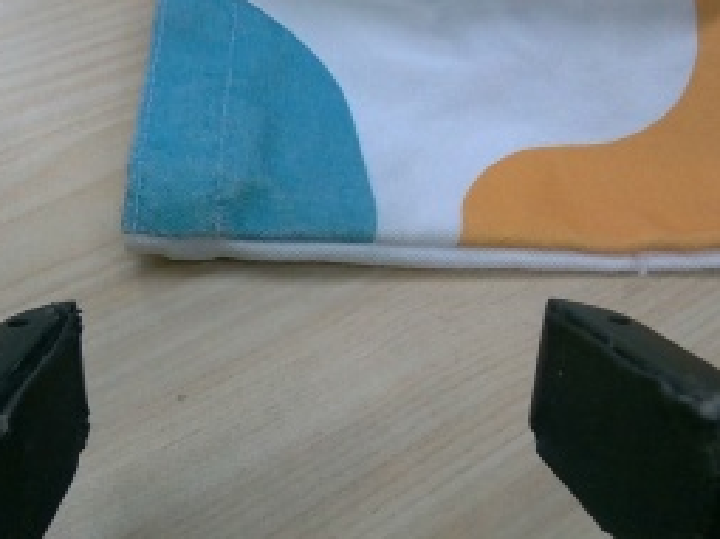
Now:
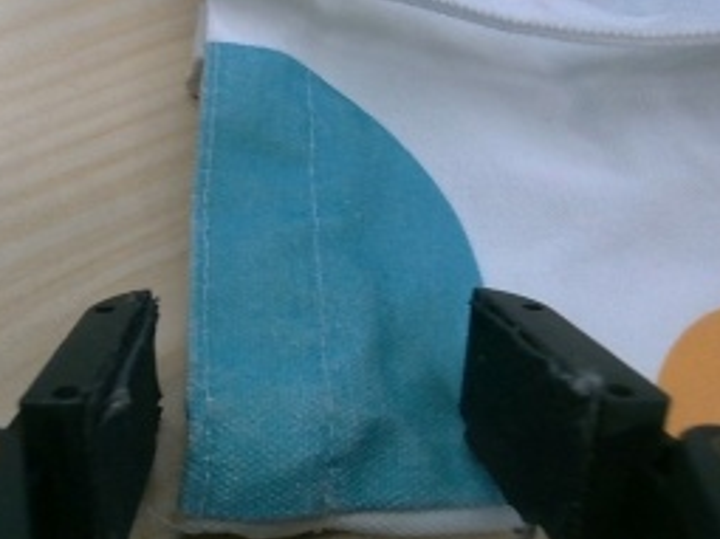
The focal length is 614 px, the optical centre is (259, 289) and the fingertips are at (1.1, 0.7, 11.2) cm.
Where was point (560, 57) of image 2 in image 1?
out of view
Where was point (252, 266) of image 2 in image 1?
[180, 101]
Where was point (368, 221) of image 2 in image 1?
[270, 83]
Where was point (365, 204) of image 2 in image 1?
[269, 74]
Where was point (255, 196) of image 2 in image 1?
[188, 64]
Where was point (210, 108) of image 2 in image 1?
[160, 11]
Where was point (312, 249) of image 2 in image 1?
[223, 94]
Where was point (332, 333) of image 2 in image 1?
[230, 136]
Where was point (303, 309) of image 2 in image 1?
[211, 123]
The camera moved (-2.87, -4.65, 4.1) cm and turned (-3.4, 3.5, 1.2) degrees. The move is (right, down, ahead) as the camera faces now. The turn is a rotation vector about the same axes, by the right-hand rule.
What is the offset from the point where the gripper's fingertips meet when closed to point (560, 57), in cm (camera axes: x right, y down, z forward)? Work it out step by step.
Match in image 1: out of view, so can't triangulate
Estimated depth ≈ 16.1 cm
Right of the camera = (x - centre x) · depth / focal length = (560 - 259) · 16.1 / 614 = 7.9 cm
Down from the camera = (y - centre y) · depth / focal length = (57 - 289) · 16.1 / 614 = -6.1 cm
Offset = (right, down, depth) - fingertips = (7.9, -6.1, 16.1) - (1.1, 0.7, 11.2) = (6.8, -6.8, 4.9) cm
Between the fingers? no
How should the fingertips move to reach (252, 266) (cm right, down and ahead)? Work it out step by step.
Match in image 1: (180, 101)
Lens distortion: small
Without the rotation = (180, 101) rotated by (3.4, -3.5, -1.2) degrees = (135, 60)
Parallax in y = 60 - 266 = -206 px
Pixels from centre = 60 - 289 = -229 px
Depth = (focal length · move down - pixels from centre · move ahead) / parallax = (614 · (-4.65) - (-229) · 4.1) / (-206) = (-2855.1 - (-938.9)) / (-206) = -1916.2 / (-206) = 9.3 cm
Right of the camera = (x - centre x) · depth / focal length = (252 - 259) · 9.3 / 614 = -0.1 cm
Down from the camera = (y - centre y) · depth / focal length = (266 - 289) · 9.3 / 614 = -0.3 cm
Offset = (right, down, depth) - fingertips = (-0.1, -0.3, 9.3) - (1.1, 0.7, 11.2) = (-1.2, -1.0, -1.9) cm
Between the fingers? maybe
